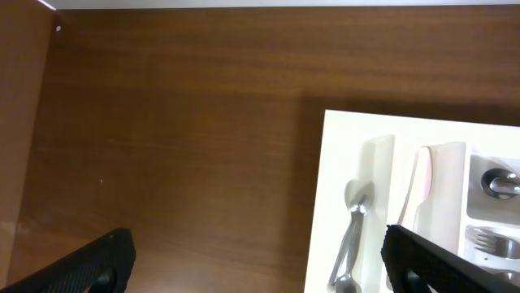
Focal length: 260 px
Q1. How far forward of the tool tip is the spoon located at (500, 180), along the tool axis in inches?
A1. Approximately 8.5 inches

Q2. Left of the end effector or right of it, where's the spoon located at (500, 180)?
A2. Right

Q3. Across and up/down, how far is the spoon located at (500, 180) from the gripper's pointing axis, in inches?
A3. Right by 12.3 inches; down by 4.6 inches

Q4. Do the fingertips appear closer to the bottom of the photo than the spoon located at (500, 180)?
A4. Yes

